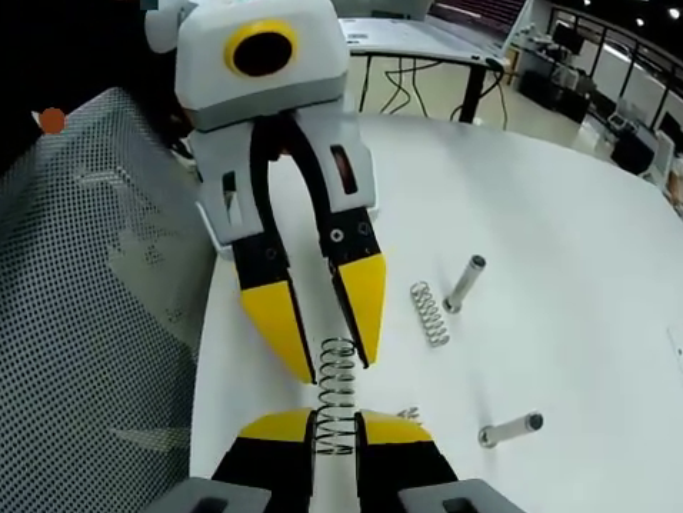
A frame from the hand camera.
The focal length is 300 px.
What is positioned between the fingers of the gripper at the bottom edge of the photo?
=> A metal coil spring
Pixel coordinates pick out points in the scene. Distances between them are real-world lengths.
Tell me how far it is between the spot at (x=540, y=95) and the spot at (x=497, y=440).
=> 5208 mm
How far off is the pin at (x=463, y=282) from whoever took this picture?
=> 207 mm
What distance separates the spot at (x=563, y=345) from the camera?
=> 215 mm
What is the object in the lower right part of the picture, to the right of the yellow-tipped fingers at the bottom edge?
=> It is a metal pin with a wider, round end.
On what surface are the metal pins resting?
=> The metal pins are on a white tabletop.
